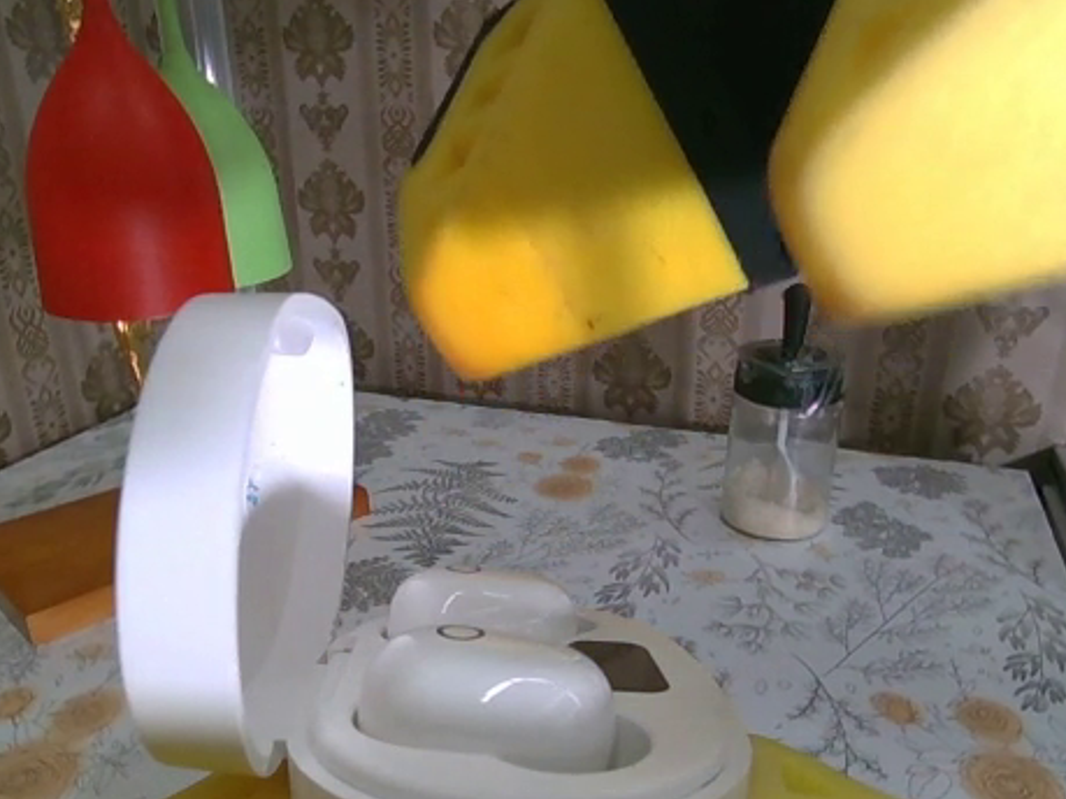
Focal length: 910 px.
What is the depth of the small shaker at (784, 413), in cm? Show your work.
Actual size ≈ 5.9 cm
Opposite edges: (735, 408), (839, 420)
Apparent size = √((839 - 735)² + (420 - 408)²) = 105 px
Distance from the camera = focal length × actual size / apparent size = 910 × 5.9 / 105 = 51.1 cm
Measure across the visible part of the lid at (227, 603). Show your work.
Actual size ≈ 3.6 cm
Opposite edges: (213, 771), (253, 294)
Apparent size = √((253 - 213)² + (771 - 294)²) = 479 px
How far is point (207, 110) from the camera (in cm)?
45.9
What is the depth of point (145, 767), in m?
0.37
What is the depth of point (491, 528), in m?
0.57
